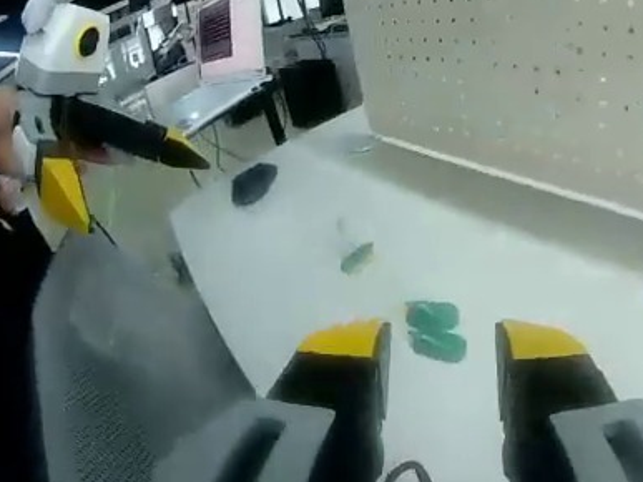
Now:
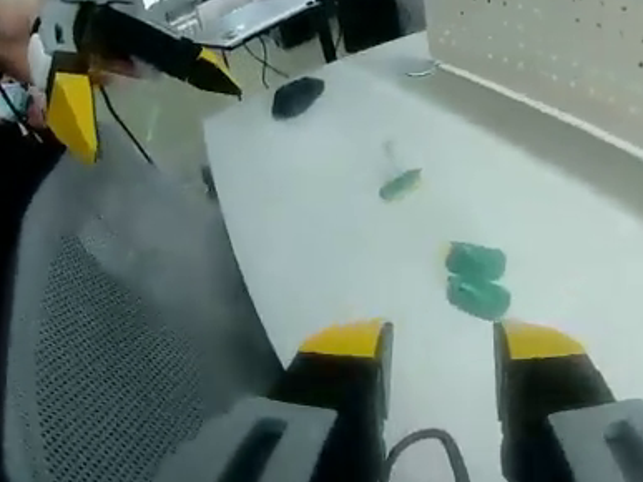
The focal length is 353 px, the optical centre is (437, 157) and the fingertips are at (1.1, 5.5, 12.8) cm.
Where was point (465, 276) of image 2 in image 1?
[424, 329]
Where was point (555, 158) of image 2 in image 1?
[493, 215]
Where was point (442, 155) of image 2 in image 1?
[392, 226]
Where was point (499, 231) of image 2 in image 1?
[450, 287]
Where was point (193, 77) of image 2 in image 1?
[164, 157]
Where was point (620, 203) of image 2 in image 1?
[560, 245]
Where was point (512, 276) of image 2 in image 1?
[465, 325]
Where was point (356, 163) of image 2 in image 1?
[313, 241]
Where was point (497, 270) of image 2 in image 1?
[452, 320]
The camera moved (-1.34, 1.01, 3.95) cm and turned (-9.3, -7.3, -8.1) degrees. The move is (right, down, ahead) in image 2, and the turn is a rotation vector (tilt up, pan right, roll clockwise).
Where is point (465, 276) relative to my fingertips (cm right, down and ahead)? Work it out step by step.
In image 1: (424, 329)
Lens distortion: too large to triangulate
Depth ~ 24.8 cm
Right of the camera ~ 2.1 cm
Down from the camera ~ 8.8 cm
Offset = (right, down, depth) - fingertips = (2.1, 8.8, 24.8) - (1.1, 5.5, 12.8) = (1.0, 3.3, 12.0) cm
Would closing now pinch that exact spot? no
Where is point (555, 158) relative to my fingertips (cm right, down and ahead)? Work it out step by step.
In image 1: (493, 215)
Lens distortion: too large to triangulate
Depth ~ 35.1 cm
Right of the camera ~ 12.2 cm
Down from the camera ~ 0.2 cm
Offset = (right, down, depth) - fingertips = (12.2, 0.2, 35.1) - (1.1, 5.5, 12.8) = (11.1, -5.3, 22.3) cm
Would closing now pinch that exact spot? no
